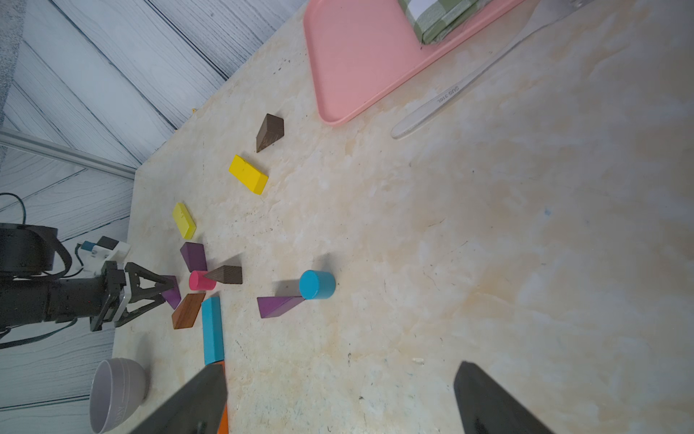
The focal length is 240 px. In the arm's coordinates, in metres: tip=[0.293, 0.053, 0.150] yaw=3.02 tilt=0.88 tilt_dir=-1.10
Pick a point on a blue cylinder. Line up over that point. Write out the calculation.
Blue cylinder: pixel (316, 282)
Going straight down, the gripper lands at: (435, 327)
Offset right in the image: about -0.108 m
Offset up in the image: about 0.036 m
Image right, in the arm's axes = (cos(yaw), sin(yaw)) = (cos(3.02), sin(3.02)) = (-0.993, 0.121)
Image up, in the arm's axes = (-sin(yaw), cos(yaw)) = (-0.121, -0.993)
Move = offset right * image right + offset up * image up = -0.108 * (-0.993, 0.121) + 0.036 * (-0.121, -0.993) = (0.103, -0.049) m
New position = tip + move = (0.293, 0.053) + (0.103, -0.049) = (0.396, 0.004) m
Length of the move = sqrt(0.103^2 + (-0.049)^2) = 0.114 m
Lined up to begin with (within 0.02 m)? 0.114 >= 0.02, so no
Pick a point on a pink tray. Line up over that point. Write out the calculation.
Pink tray: pixel (367, 53)
Going straight down, the gripper lands at: (435, 327)
Offset right in the image: about -0.055 m
Offset up in the image: about 0.290 m
Image right, in the arm's axes = (cos(yaw), sin(yaw)) = (cos(3.02), sin(3.02)) = (-0.993, 0.121)
Image up, in the arm's axes = (-sin(yaw), cos(yaw)) = (-0.121, -0.993)
Move = offset right * image right + offset up * image up = -0.055 * (-0.993, 0.121) + 0.290 * (-0.121, -0.993) = (0.020, -0.295) m
New position = tip + move = (0.293, 0.053) + (0.020, -0.295) = (0.313, -0.242) m
Length of the move = sqrt(0.020^2 + (-0.295)^2) = 0.296 m
Lined up to begin with (within 0.02 m)? 0.296 >= 0.02, so no
